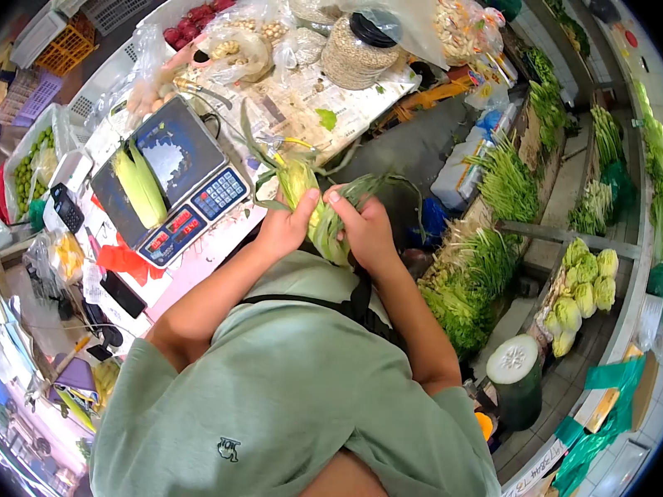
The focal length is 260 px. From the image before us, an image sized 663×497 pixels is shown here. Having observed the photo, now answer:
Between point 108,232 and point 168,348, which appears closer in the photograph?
point 168,348

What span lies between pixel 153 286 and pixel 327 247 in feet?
1.741

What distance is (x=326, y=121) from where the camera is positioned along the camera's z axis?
64.6 cm

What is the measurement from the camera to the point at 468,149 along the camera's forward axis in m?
1.582

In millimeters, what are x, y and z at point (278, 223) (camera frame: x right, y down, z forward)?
(-77, -37, 370)

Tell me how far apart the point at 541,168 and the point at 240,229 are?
6.172 ft

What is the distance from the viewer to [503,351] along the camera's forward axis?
0.628 m

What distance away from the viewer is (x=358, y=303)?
13.30 inches

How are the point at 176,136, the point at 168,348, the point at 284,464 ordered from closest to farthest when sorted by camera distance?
the point at 284,464, the point at 168,348, the point at 176,136

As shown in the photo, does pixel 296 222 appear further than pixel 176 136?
No

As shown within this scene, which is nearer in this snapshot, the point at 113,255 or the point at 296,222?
the point at 296,222

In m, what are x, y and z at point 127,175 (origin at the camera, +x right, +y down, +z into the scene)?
(-0.430, -0.157, 0.395)

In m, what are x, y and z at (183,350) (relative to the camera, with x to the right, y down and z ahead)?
(-0.220, 0.153, 0.311)

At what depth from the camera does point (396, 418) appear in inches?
7.38

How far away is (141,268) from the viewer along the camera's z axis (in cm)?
55.5

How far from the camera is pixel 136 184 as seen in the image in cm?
40.9

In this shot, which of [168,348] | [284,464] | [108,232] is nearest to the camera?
[284,464]

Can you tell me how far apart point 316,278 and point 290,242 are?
6.7 cm

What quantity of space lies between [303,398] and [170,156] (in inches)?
21.51

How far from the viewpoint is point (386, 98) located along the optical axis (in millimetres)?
676

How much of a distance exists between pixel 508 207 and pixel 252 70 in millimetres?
1330

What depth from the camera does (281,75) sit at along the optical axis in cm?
58.5

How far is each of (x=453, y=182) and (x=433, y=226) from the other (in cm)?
32.0
